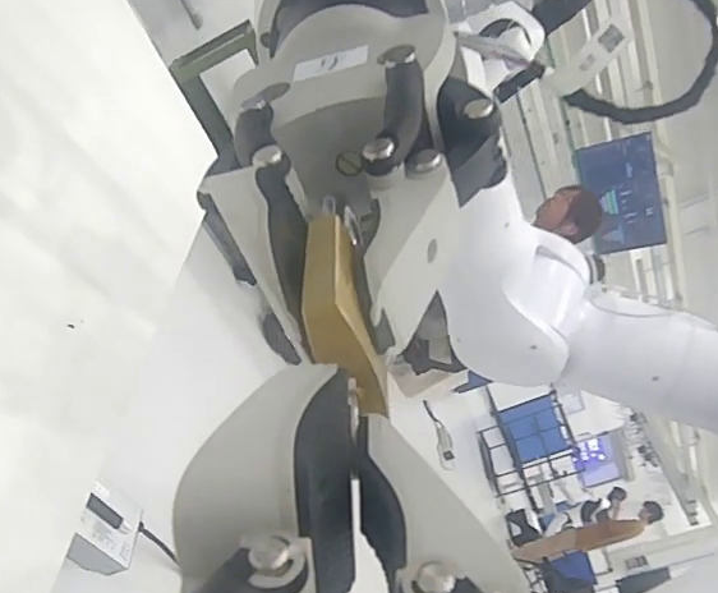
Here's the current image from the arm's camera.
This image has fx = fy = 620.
Q1. Along the optical axis, what's the offset from the spot at pixel <343, 300> to the spot at pixel <368, 122>? Spell it out.
A1. Five centimetres.

Q2. Report the depth value at the spot at pixel <622, 376>. Spell it out.
A2. Fifty centimetres.

Q3. Estimate depth: the lock seen at <327, 302>. Spell it out.
A3. Thirteen centimetres.

Q4. Distance, the spot at pixel <378, 361> to the spot at pixel <368, 122>? Spell it out.
A4. Eight centimetres.

Q5. Next: the spot at pixel <496, 453> or the spot at pixel <299, 464>, which is closer to the camera?
A5. The spot at pixel <299, 464>.

Q6. Who's farther from the camera here, the spot at pixel <492, 557> or the spot at pixel <378, 361>?
A6. The spot at pixel <378, 361>.

Q7. How far does the spot at pixel <496, 453> sit from the lock seen at <327, 302>? Spell it out.
A7. Five hundred ninety-three centimetres.

